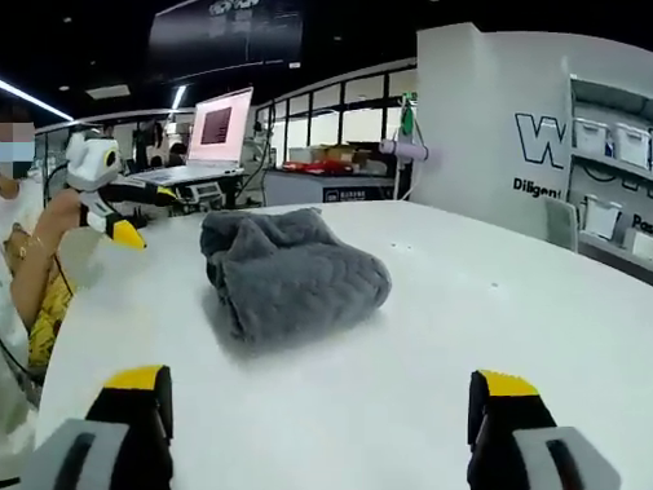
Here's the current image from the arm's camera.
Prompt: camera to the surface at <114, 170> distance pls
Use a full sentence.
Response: The surface at <114, 170> has a depth from the camera of 30 cm.

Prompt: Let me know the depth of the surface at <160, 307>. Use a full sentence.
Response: The camera sees the surface at <160, 307> at a depth of 28 cm.

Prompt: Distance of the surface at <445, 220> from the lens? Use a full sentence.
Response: In camera coordinates, the surface at <445, 220> has a depth of 89 cm.

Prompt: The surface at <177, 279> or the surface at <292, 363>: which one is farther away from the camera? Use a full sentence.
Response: Checking the surface at <177, 279> against the surface at <292, 363>, the farther from the camera turns out to be the surface at <177, 279>.

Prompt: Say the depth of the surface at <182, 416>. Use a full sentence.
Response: The surface at <182, 416> has a depth from the camera of 15 cm.

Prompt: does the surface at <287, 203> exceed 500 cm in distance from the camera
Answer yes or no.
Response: no

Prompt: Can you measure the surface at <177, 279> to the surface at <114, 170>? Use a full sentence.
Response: distance from the surface at <177, 279> to the surface at <114, 170> is roughly 19 cm

